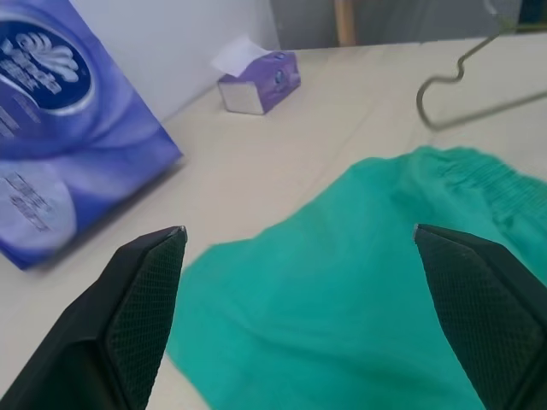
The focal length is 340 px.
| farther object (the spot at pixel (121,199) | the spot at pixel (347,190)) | the spot at pixel (121,199) |
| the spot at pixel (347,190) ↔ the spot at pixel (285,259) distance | 100 millimeters |
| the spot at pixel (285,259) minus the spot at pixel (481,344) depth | 225 millimeters |
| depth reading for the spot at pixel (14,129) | 366 millimeters |
